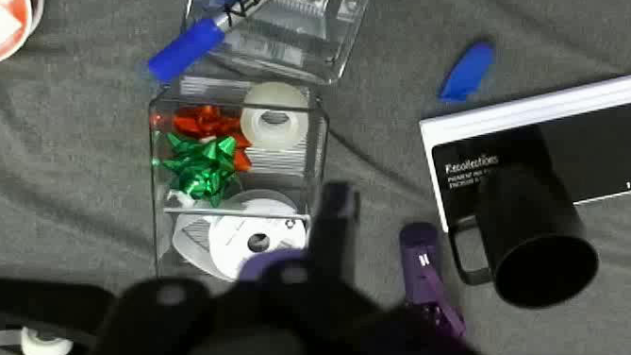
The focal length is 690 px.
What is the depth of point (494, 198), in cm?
57.1
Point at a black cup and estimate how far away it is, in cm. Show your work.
Location: (539, 270)
Opposite edges: (486, 177), (548, 306)
Size in pixels = sqrt((548 - 486)**2 + (306 - 177)**2) = 143 px
Actual size ~ 11.7 cm
Depth = focal length * actual size / size in pixels = 690 * 11.7 / 143 = 56.5 cm
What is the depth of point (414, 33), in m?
0.542
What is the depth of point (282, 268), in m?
0.114
